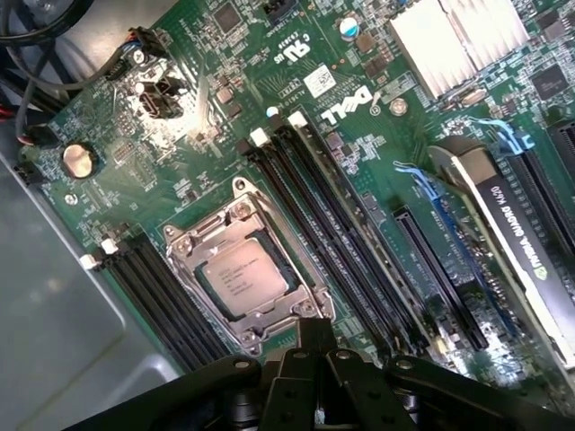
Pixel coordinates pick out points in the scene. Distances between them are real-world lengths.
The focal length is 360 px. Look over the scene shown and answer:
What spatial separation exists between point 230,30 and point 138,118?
0.073 metres

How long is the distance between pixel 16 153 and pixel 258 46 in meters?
0.174

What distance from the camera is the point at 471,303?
197 mm

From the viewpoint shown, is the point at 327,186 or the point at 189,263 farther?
the point at 189,263

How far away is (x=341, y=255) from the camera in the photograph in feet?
0.653

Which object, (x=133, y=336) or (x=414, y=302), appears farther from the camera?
(x=133, y=336)

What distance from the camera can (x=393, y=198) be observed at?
0.190m

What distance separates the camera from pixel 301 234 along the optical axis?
20.3 cm

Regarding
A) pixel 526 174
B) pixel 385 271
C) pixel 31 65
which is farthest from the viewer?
pixel 31 65

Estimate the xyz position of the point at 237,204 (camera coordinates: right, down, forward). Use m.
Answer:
(-0.028, -0.009, 0.202)

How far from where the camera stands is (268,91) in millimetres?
187

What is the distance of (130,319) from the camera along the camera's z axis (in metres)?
0.241

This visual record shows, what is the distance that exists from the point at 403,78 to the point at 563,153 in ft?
0.274

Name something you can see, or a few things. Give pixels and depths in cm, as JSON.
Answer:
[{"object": "green motherboard", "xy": [180, 153], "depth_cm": 20.5}, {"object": "graphics card", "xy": [516, 228], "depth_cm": 11.5}, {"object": "cpu", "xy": [243, 278], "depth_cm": 21.0}, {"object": "finned heatsink", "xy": [458, 39], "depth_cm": 15.6}, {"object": "metal-framed socket", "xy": [183, 247], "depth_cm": 21.6}]

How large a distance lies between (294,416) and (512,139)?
151mm

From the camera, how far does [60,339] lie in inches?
7.70

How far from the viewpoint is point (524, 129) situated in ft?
0.555

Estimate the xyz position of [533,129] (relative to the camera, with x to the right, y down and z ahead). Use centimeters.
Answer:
(11.9, -4.3, 16.9)
